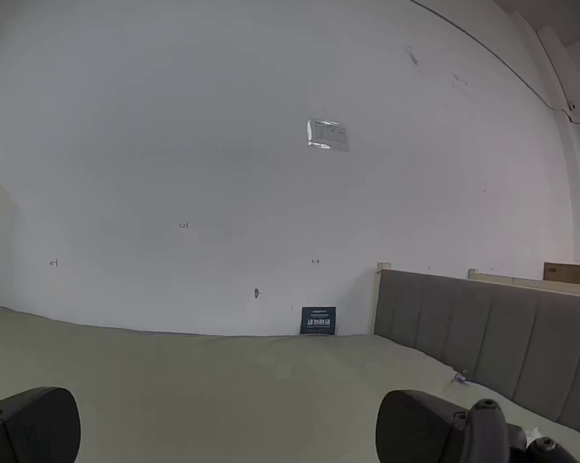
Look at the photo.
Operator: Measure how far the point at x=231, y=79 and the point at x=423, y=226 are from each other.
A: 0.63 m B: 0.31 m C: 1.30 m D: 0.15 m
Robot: C
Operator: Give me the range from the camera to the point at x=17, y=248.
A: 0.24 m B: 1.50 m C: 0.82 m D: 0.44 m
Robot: C
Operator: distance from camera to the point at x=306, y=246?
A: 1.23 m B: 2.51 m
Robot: A
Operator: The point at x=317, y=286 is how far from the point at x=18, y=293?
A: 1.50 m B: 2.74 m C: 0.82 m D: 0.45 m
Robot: A
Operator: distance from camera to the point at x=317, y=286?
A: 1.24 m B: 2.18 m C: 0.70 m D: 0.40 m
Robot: A
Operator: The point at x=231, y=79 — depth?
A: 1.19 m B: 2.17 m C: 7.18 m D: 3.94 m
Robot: A
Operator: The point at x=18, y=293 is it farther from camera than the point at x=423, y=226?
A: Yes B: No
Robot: B
